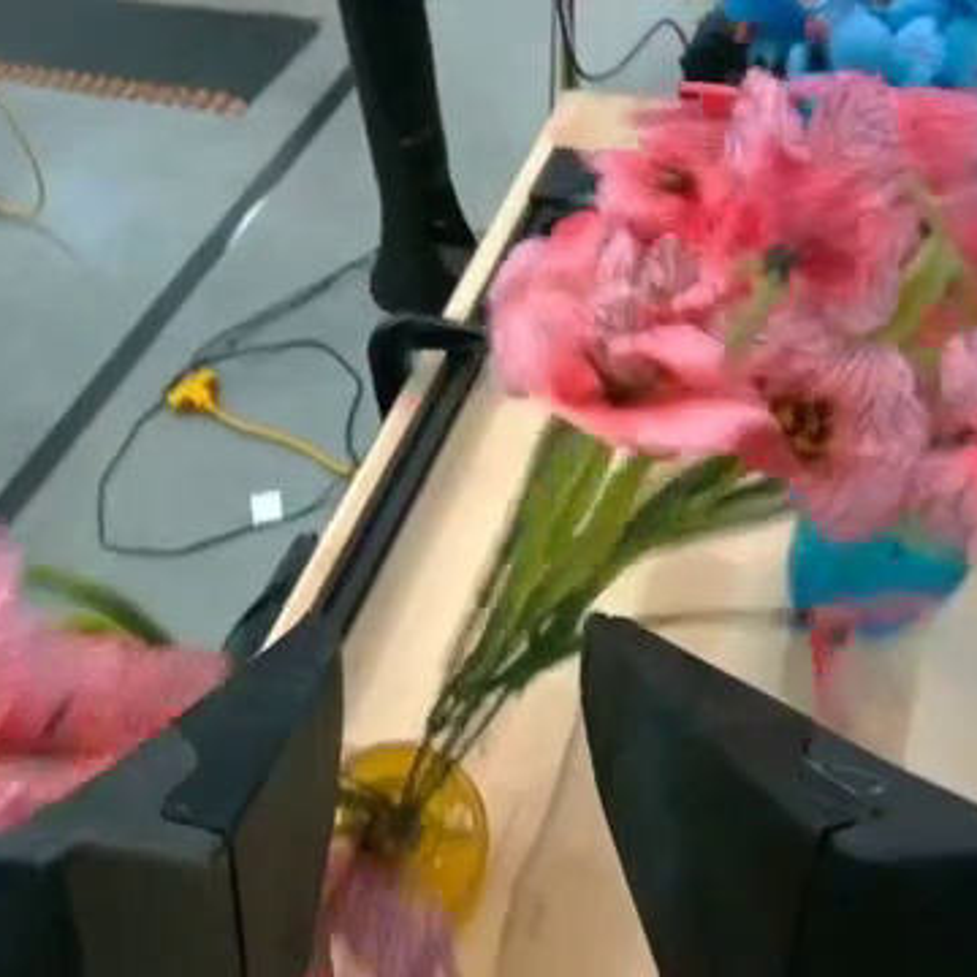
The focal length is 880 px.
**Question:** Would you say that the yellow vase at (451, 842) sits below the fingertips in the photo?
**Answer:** yes

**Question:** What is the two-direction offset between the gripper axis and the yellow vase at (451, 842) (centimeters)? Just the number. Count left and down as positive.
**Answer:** [-1.6, 20.1]

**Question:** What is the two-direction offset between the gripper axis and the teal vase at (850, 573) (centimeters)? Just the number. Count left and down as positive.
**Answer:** [-19.3, 10.7]

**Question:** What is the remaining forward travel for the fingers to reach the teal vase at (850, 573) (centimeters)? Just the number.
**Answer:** 25.2

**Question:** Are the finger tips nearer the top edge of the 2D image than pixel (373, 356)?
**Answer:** no

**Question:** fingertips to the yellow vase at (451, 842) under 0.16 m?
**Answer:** no

